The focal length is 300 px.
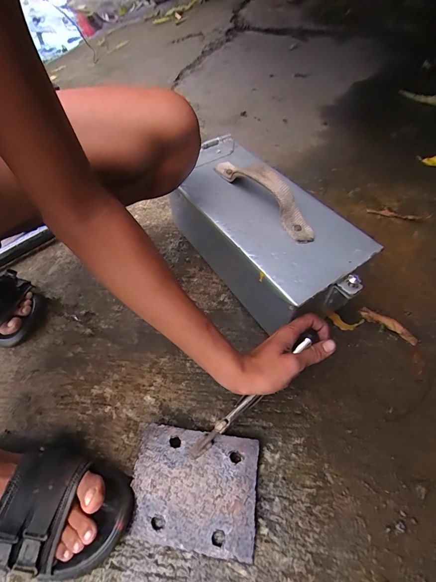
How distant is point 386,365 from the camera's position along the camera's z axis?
0.462 metres

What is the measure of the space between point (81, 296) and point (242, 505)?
42.7cm

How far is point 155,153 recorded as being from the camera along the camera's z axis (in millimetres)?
374

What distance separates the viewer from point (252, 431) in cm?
41.3

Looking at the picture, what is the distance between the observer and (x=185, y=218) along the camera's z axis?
0.562m

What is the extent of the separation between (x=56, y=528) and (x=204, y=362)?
238 millimetres

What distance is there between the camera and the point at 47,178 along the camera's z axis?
0.259 m

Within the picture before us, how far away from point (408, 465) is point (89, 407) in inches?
17.49

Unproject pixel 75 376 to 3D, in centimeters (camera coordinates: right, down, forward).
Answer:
(-22.6, 13.5, 47.7)

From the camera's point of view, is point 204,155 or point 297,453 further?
point 204,155

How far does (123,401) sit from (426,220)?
704 mm

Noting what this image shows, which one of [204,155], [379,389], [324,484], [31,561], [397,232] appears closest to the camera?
[31,561]

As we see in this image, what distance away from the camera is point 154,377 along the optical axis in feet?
1.559

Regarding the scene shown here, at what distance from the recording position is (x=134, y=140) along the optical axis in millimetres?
366

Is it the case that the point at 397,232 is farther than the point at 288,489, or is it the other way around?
the point at 397,232

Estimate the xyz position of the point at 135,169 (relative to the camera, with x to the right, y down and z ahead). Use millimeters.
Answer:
(-107, -157, 389)

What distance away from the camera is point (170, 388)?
18.21 inches

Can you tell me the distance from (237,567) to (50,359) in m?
0.393

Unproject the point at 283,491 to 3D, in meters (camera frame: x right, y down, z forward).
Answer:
(0.081, 0.247, 0.371)

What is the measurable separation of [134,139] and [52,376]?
0.378 meters

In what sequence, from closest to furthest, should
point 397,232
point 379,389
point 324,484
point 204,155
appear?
point 324,484 → point 379,389 → point 204,155 → point 397,232

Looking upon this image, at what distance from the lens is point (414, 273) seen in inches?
22.80

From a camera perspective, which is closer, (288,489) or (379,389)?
(288,489)
